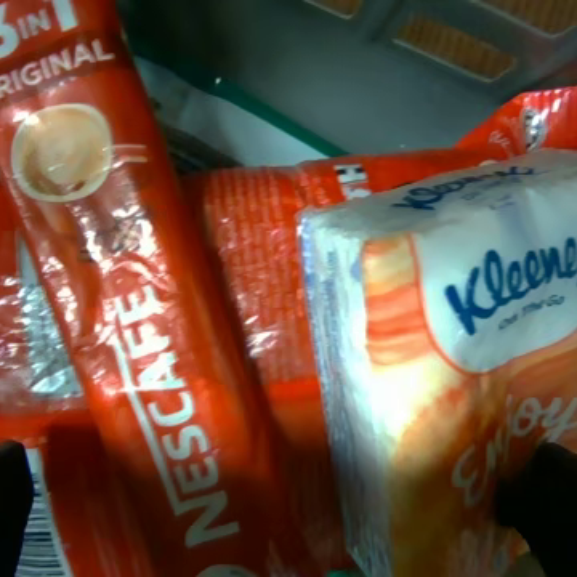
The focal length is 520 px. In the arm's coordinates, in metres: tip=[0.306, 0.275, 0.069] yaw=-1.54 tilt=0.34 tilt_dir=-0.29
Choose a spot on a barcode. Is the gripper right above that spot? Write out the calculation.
Barcode: at (42, 542)
Spot straight below the gripper: (268, 473)
Gap right in the image ≈ -0.047 m
Gap up in the image ≈ -0.022 m
Image right, in the arm's axes = (cos(yaw), sin(yaw)) = (cos(-1.54), sin(-1.54)) = (0.031, -1.000)
Image up, in the arm's axes = (-sin(yaw), cos(yaw)) = (1.000, 0.031)
Move = gap right × image right + gap up × image up = -0.047 × (0.031, -1.000) + (-0.022) × (1.000, 0.031) = (-0.023, 0.046) m
New position = tip + move = (0.306, 0.275) + (-0.023, 0.046) = (0.283, 0.321) m
Distance to move = √((-0.023)² + 0.046²) = 0.051 m
Lined up (within 0.02 m)? 0.051 ≥ 0.02, so no
